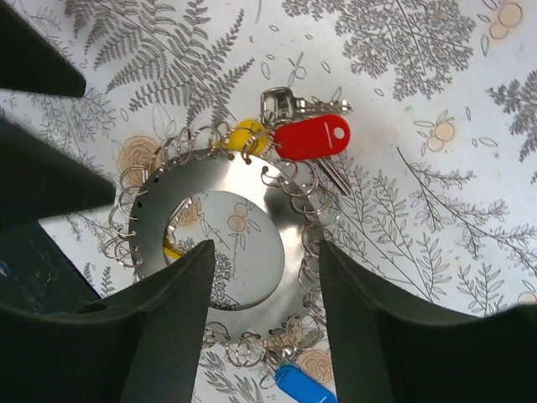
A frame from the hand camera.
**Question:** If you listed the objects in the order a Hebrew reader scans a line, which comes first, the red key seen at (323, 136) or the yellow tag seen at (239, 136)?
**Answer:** the red key

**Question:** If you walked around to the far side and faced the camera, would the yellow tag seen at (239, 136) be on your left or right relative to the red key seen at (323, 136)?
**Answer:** right

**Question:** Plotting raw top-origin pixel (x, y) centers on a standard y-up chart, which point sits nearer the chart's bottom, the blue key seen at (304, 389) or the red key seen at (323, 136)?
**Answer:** the red key

